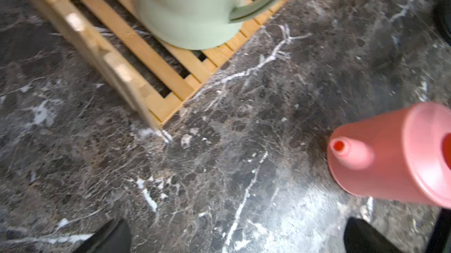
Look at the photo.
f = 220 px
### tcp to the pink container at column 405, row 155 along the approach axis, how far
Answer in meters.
0.098 m.

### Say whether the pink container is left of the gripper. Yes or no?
No.

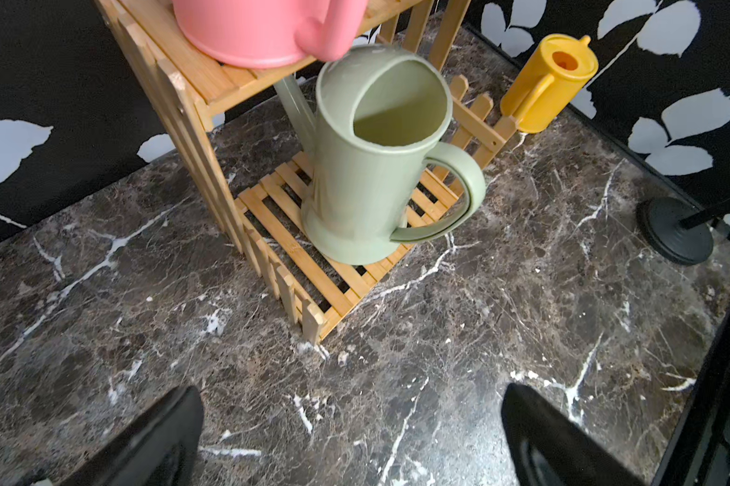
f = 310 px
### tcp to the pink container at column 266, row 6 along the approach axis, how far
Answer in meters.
0.116 m.

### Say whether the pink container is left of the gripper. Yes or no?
Yes.

